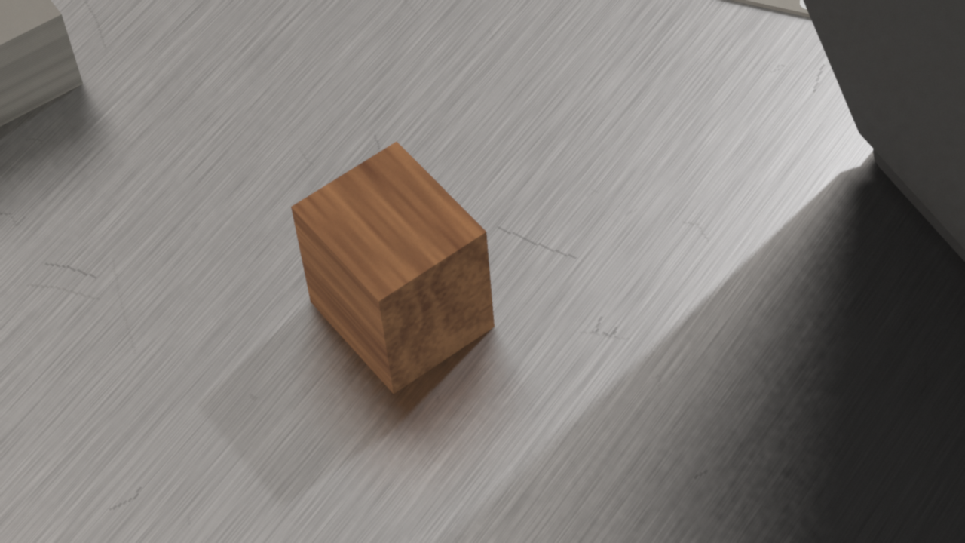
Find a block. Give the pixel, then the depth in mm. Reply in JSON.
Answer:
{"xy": [395, 265], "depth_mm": 518}

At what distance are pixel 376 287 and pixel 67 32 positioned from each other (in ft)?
0.537

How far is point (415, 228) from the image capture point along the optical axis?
52.5 centimetres

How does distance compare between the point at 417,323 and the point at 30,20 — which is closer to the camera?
the point at 417,323

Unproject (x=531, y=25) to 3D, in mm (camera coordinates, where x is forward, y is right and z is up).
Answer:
(618, 14, 71)

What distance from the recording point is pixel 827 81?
599mm

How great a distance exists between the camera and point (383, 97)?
0.604m

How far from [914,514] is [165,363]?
0.635ft

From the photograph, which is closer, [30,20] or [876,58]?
[876,58]

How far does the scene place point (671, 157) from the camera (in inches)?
23.07

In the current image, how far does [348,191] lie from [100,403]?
8.6cm

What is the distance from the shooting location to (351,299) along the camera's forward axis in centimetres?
53.1

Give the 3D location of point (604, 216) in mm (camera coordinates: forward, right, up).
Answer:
(575, 33, 15)

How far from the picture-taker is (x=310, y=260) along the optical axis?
0.543 m

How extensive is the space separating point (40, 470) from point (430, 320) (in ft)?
0.345

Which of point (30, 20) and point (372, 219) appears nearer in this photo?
point (372, 219)

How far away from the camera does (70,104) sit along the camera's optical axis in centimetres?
60.9

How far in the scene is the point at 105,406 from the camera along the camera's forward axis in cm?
54.8
